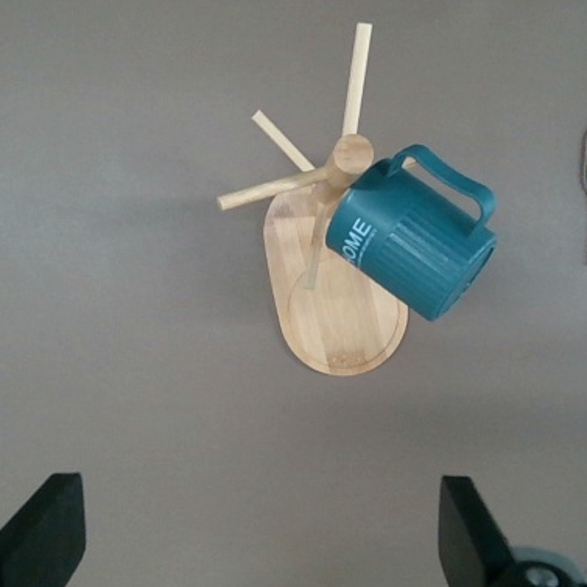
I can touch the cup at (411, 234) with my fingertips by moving 8.5 centimeters to the right, 7.4 centimeters up and 24.6 centimeters forward.
